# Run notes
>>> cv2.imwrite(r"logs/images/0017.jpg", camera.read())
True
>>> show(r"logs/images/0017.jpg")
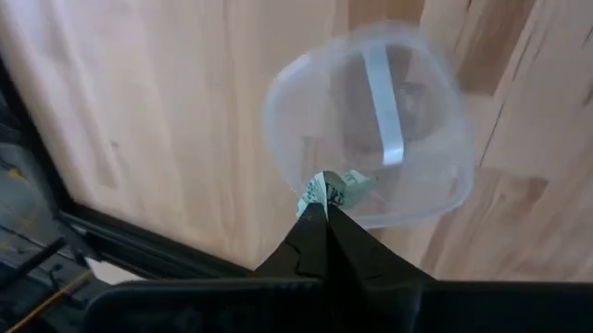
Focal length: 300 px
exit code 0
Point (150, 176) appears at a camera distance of 29.9 cm.
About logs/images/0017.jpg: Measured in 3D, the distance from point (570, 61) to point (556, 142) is 4.2 cm.
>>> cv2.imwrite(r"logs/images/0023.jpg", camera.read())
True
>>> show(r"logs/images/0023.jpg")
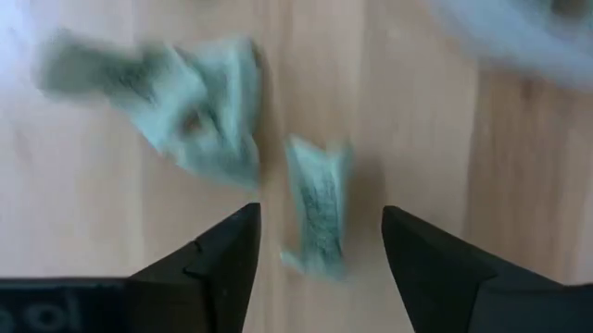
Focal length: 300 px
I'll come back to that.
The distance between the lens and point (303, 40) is 12.0 cm.
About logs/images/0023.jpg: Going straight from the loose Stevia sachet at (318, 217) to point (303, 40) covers 7.2 cm.
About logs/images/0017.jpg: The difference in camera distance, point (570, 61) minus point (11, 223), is -262.0 cm.
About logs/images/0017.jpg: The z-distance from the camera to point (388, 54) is 16.3 cm.
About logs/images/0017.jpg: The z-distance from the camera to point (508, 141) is 16.3 cm.
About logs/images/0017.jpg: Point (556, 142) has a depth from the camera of 15.5 cm.
